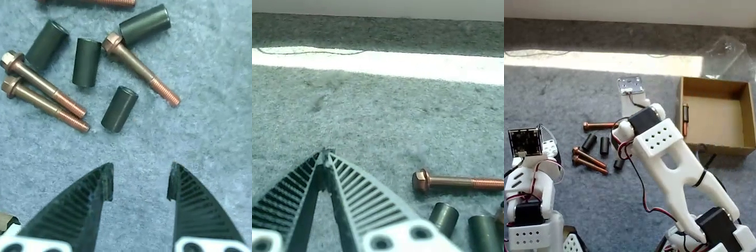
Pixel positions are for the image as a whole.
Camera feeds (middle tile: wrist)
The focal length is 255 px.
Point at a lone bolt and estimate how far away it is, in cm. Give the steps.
Location: (460, 181)
Edges: (412, 178), (501, 190)
Apparent size = sqrt((501 - 412)**2 + (190 - 178)**2) = 90 px
Actual size ~ 7.4 cm
Distance = focal length * actual size / apparent size = 255 * 7.4 / 90 = 21.0 cm
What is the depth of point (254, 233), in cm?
7.2
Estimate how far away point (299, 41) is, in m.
0.385
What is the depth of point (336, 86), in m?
0.311
